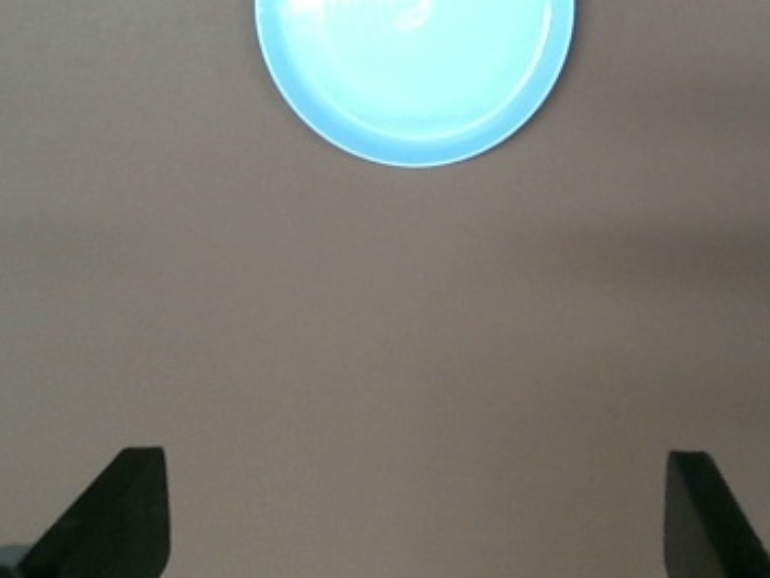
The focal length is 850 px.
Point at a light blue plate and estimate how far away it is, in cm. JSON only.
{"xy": [415, 3], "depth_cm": 50.1}
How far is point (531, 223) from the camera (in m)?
0.525
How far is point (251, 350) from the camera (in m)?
0.550
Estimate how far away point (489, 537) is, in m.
0.563
